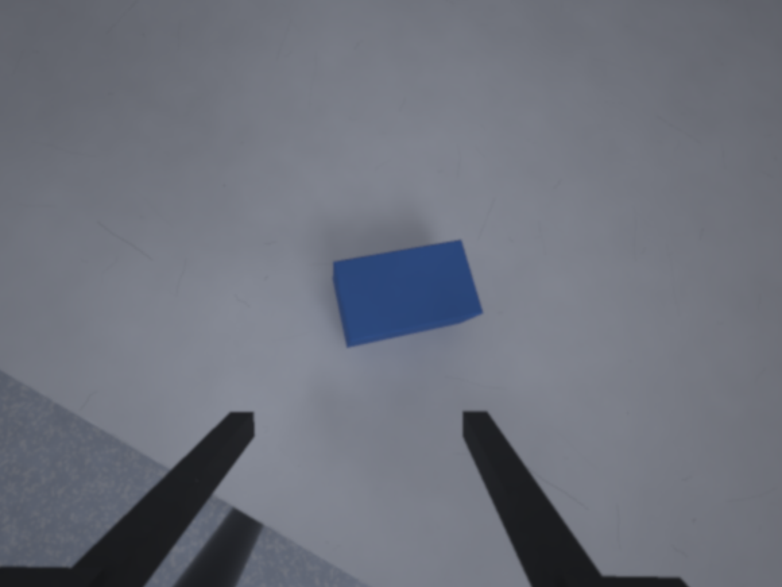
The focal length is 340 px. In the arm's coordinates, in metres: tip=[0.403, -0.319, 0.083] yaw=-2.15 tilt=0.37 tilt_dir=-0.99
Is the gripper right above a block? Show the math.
Block: pixel (405, 292)
Going straight down, the gripper lands at: (346, 404)
Offset right in the picture ≈ 0.031 m
Offset up in the picture ≈ 0.063 m
Picture right, in the arm's axes = (cos(yaw), sin(yaw)) = (cos(-2.15), sin(-2.15)) = (-0.547, -0.837)
Picture up, in the arm's axes = (-sin(yaw), cos(yaw)) = (0.837, -0.547)
Move = offset right × picture right + offset up × picture up = 0.031 × (-0.547, -0.837) + 0.063 × (0.837, -0.547) = (0.036, -0.060) m
New position = tip + move = (0.403, -0.319) + (0.036, -0.060) = (0.439, -0.379) m
Length of the move = √(0.036² + (-0.060)²) = 0.070 m
Lined up (within 0.02 m)? 0.070 ≥ 0.02, so no
